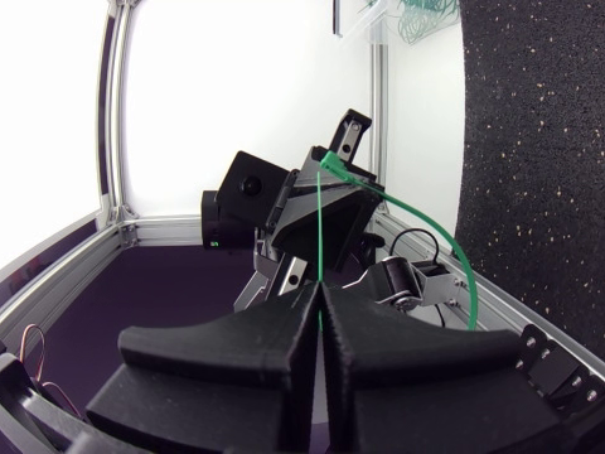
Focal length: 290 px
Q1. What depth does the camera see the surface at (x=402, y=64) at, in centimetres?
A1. About 60.0 centimetres.

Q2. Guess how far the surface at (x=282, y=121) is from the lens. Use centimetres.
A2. Looks like 73.4 centimetres.

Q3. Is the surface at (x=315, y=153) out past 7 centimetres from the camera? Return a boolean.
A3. True

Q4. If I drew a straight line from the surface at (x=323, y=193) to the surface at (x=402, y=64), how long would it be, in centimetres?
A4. Looks like 64.4 centimetres.

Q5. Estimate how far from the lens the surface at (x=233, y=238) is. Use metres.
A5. Approximately 0.259 metres.

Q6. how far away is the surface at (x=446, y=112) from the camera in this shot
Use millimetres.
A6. Approximately 462 millimetres.

